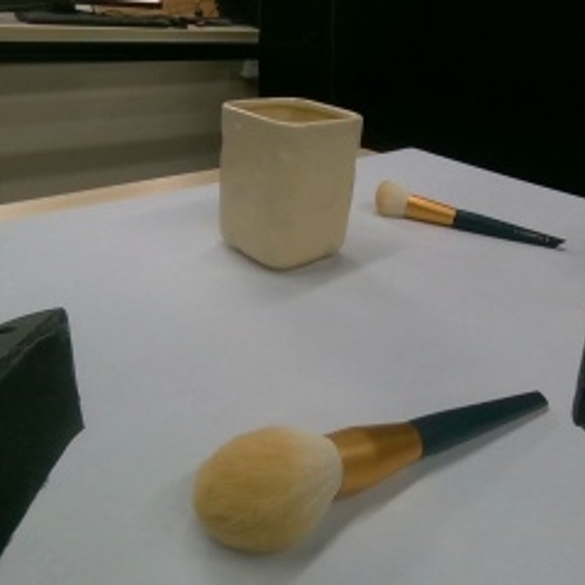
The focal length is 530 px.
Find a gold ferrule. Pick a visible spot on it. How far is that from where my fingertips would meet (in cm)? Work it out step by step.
Where the fingertips would meet: pixel (318, 328), depth: about 11.4 cm
Gold ferrule: pixel (379, 447), depth: about 21.4 cm
Forward = object depth - fingertip depth = 21.4 - 11.4 = 10.0 cm
Right of the fingertips: about 3.3 cm
Down from the fingertips: about 5.5 cm
Distance = sqrt(forward^2 + right^2 + down^2) = sqrt(10.0^2 + 3.3^2 + 5.5^2) = 11.9 cm
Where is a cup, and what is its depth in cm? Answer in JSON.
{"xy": [288, 152], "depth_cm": 34.4}
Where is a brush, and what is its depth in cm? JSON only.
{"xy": [271, 481], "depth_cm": 18.2}
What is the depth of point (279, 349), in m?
0.309
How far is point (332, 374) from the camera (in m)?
0.292
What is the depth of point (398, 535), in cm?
20.6
